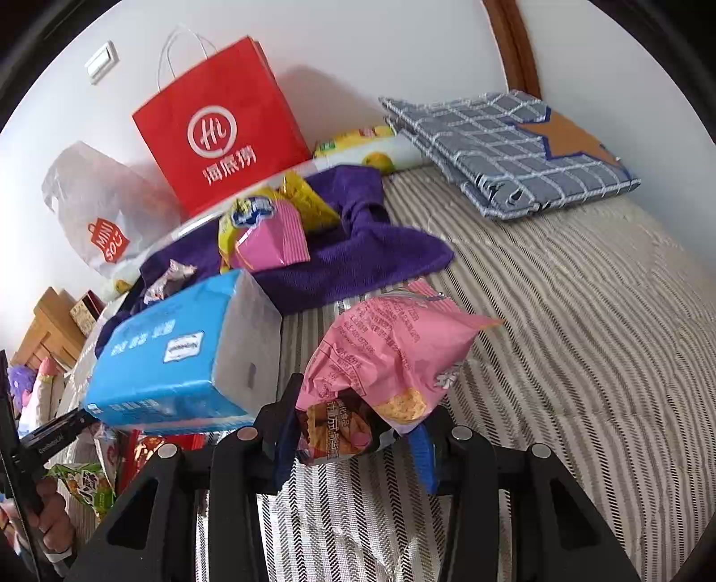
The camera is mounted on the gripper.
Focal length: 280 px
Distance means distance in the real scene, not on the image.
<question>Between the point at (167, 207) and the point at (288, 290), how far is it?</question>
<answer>The actual distance between the point at (288, 290) and the point at (167, 207) is close to 15.7 inches.</answer>
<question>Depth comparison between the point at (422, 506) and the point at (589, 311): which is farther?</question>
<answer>Comparing how far the point at (422, 506) and the point at (589, 311) are from the camera, the farther is the point at (589, 311).</answer>
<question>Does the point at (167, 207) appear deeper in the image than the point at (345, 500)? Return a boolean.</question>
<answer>True</answer>
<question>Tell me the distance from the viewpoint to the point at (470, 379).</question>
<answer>From the lens, the point at (470, 379) is about 4.9 inches away.</answer>
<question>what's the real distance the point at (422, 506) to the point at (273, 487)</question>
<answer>Taking depth into account, the point at (422, 506) and the point at (273, 487) are 2.6 inches apart.</answer>
